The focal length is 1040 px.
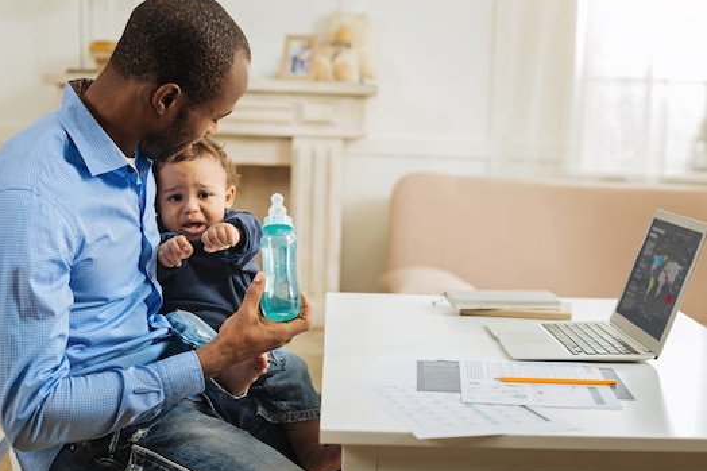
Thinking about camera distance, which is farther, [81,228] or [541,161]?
[541,161]

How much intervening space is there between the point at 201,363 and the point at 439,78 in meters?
2.72

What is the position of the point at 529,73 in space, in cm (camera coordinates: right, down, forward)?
(68, -62, 401)

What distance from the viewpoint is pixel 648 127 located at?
13.1ft

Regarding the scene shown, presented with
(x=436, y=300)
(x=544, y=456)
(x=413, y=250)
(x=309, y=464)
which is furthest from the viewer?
(x=413, y=250)

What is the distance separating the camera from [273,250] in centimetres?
167

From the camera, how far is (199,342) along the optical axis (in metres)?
1.80

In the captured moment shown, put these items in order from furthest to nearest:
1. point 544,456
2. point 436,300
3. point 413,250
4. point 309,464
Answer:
point 413,250
point 436,300
point 309,464
point 544,456

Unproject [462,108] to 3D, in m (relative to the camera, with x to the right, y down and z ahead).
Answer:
(0.43, -0.50, 4.07)

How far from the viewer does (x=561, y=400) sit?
1534mm

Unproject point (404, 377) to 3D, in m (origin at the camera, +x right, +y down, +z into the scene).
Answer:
(0.08, 0.22, 1.63)

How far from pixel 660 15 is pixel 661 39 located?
0.09 m

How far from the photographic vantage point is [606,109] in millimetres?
4006

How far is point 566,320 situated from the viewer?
217 centimetres

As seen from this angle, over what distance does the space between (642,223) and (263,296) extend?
2394mm

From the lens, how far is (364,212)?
413cm

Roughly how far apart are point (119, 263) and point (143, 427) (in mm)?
247

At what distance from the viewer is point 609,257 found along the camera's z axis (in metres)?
3.73

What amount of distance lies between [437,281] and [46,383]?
6.84 feet

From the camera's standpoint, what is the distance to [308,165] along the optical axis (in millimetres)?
3894

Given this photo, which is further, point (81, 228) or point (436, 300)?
point (436, 300)

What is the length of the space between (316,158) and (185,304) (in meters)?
1.97
